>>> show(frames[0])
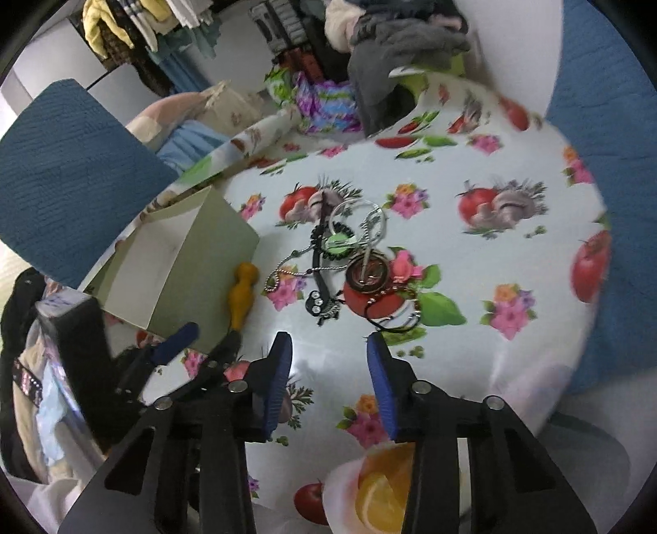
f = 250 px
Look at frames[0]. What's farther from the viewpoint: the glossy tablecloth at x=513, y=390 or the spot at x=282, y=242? the spot at x=282, y=242
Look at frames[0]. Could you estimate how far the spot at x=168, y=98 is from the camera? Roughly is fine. 45 centimetres
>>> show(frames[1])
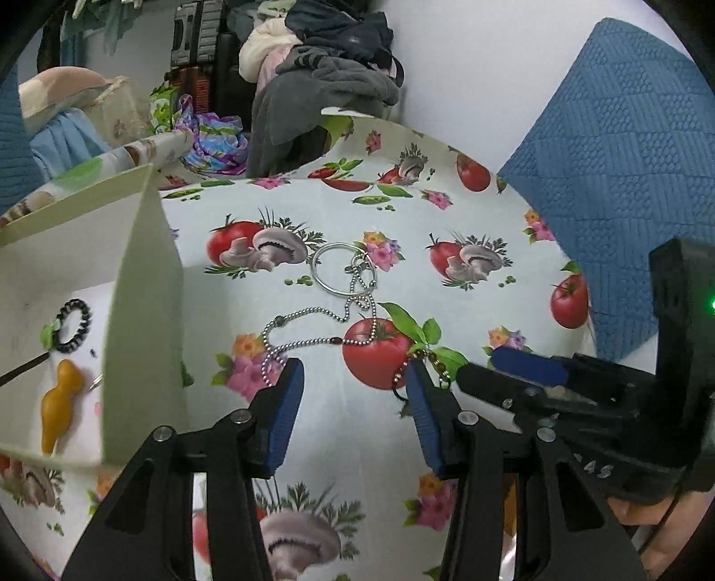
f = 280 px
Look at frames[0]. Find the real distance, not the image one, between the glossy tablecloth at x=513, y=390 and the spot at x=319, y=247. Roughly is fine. 25 centimetres
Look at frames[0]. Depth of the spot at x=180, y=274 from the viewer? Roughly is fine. 22 centimetres
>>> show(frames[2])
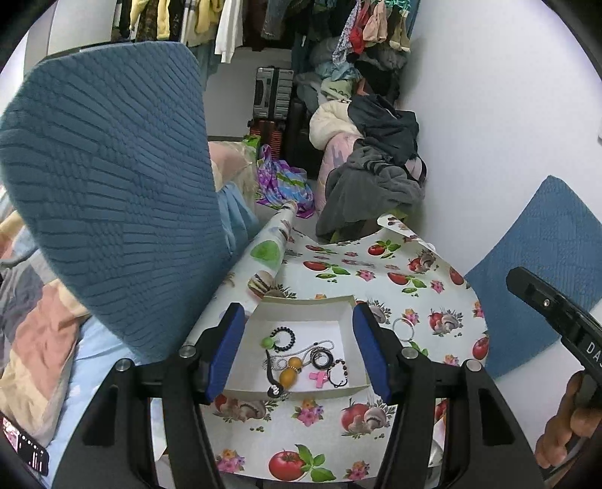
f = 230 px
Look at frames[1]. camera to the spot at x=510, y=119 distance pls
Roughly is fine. 41 centimetres
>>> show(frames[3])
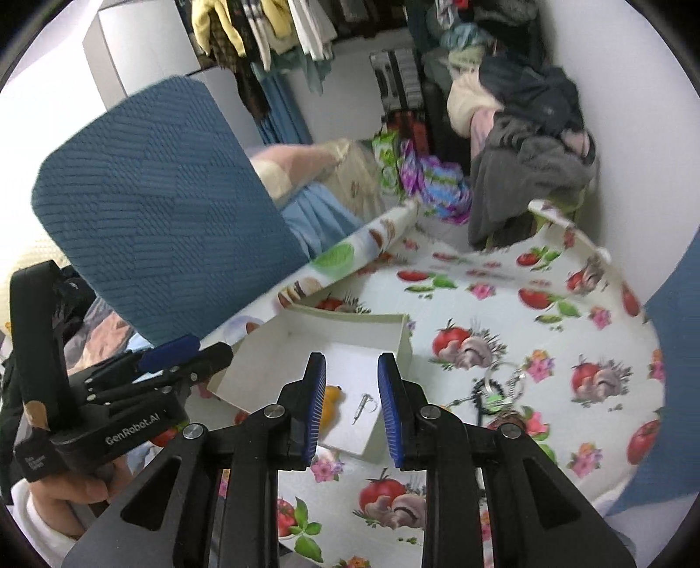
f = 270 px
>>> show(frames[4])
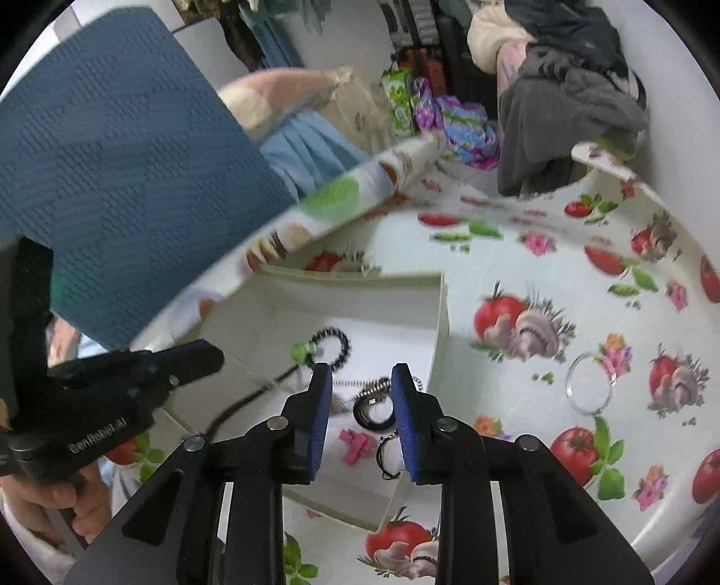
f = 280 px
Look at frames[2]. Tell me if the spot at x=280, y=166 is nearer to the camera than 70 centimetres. no
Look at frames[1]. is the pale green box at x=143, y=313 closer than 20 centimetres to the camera yes
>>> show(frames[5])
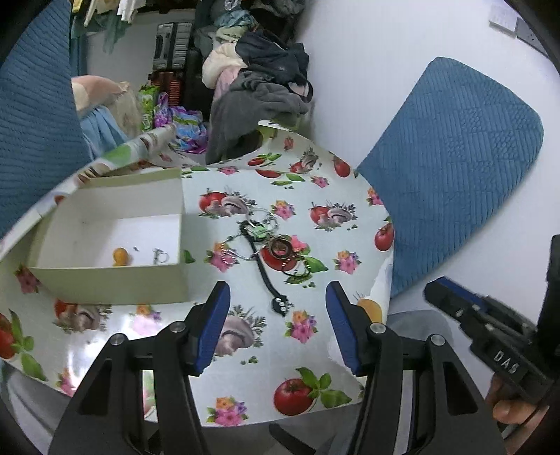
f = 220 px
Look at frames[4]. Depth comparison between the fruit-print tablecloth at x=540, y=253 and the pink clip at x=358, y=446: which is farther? the fruit-print tablecloth
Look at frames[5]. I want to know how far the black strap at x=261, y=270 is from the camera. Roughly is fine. 36 centimetres
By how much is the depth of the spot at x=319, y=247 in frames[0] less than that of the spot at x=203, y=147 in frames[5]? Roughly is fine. 95 centimetres
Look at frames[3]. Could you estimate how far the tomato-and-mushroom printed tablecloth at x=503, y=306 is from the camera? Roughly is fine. 40 centimetres
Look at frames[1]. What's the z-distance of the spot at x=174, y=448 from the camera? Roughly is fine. 6 centimetres
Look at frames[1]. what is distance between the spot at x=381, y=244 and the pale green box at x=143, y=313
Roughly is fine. 25 centimetres
